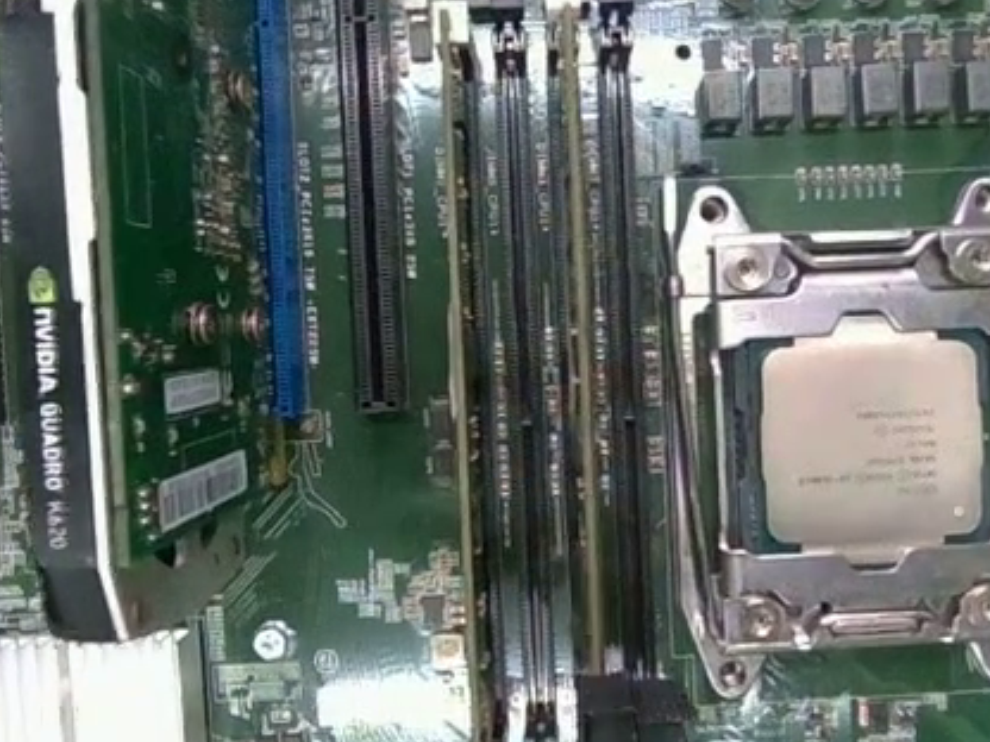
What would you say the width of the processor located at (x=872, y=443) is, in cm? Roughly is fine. 4 centimetres
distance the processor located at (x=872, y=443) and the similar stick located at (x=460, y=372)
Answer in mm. About 81 millimetres, straight-line.
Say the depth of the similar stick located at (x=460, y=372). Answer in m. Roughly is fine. It's roughly 0.17 metres from the lens.
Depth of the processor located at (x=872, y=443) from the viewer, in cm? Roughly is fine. Roughly 18 centimetres from the viewpoint.
